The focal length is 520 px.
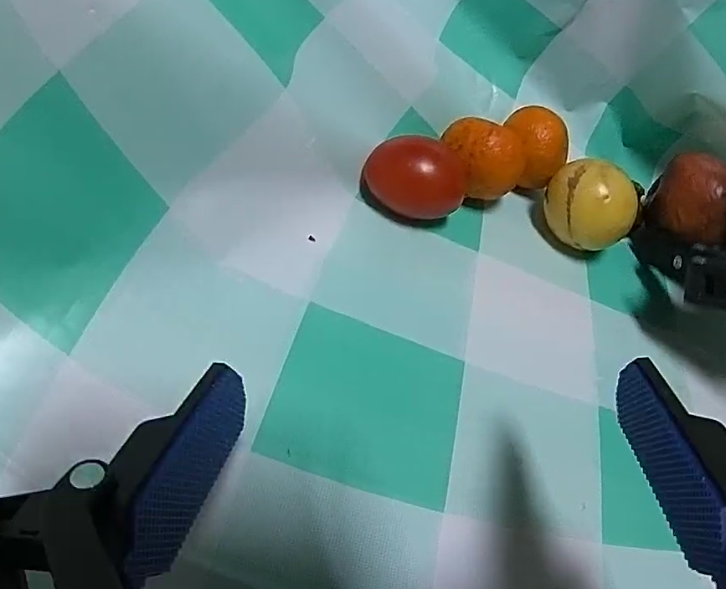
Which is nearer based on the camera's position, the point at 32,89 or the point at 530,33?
the point at 32,89

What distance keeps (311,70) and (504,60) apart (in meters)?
0.13

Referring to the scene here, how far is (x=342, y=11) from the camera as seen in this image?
19.8 centimetres

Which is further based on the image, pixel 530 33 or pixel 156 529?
pixel 530 33

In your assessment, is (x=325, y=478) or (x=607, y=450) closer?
(x=325, y=478)

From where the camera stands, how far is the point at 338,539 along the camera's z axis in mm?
128

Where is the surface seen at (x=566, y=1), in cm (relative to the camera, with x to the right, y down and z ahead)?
(11.0, -16.2, 23.6)

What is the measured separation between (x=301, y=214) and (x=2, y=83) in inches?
4.61

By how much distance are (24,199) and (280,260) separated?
0.296ft

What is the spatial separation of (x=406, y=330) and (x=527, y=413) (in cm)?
5.2

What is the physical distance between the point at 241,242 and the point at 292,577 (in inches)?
4.24

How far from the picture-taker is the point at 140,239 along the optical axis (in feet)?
0.49

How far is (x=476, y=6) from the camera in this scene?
0.25m

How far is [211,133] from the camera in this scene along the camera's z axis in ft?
0.51

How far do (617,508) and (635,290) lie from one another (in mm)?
123

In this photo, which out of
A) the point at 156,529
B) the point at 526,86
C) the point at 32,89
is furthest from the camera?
the point at 526,86

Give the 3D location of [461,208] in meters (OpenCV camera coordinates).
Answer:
(0.045, -0.039, 0.231)

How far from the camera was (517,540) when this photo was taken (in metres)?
0.14

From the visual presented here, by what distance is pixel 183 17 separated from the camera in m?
0.13

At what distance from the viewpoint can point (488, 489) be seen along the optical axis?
0.15m

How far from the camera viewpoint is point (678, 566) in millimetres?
144

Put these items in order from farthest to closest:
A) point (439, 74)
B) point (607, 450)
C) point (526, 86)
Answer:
point (526, 86) > point (439, 74) > point (607, 450)

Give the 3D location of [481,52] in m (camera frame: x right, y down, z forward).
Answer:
(0.064, -0.134, 0.258)
